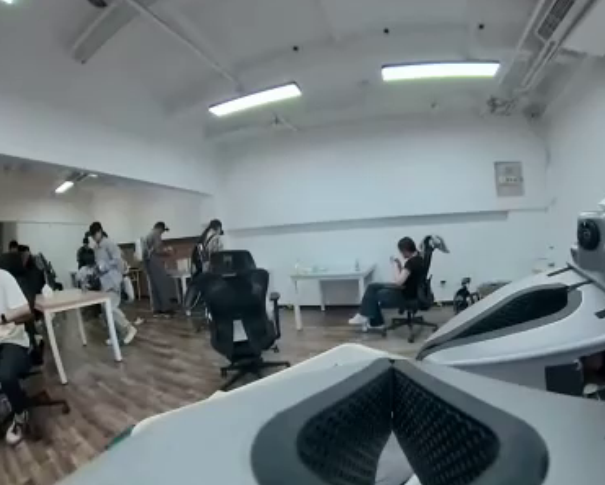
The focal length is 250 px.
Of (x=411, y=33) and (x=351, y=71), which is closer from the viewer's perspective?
(x=411, y=33)

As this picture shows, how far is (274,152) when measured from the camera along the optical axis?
4282 mm

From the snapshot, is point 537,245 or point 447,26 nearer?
point 447,26

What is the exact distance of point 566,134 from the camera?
1.860 meters

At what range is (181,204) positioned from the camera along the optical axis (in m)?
5.202

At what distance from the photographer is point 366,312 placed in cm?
280.5

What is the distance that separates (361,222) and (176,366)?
10.036 feet

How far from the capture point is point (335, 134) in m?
3.822

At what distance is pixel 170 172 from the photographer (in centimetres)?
390.0

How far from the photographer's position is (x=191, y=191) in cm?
445.1

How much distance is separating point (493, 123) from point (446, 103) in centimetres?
83.4

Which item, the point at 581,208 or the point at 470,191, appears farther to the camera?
the point at 470,191

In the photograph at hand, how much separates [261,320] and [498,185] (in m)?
3.620

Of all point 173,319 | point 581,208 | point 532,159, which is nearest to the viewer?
point 581,208

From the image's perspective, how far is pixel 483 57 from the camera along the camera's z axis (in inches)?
75.27

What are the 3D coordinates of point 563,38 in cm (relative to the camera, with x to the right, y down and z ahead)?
(213.2, -194.1, 97.7)

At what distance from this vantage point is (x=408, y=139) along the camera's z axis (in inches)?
131.84

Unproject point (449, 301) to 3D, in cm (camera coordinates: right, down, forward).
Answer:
(220.9, 94.5, 327.1)

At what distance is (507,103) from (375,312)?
3590 millimetres

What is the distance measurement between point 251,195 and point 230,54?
7.505 ft

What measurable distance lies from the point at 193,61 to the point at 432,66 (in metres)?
2.868

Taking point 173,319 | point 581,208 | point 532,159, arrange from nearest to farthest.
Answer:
point 581,208 < point 532,159 < point 173,319

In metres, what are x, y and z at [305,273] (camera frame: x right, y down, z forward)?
(0.034, 0.399, 3.235)
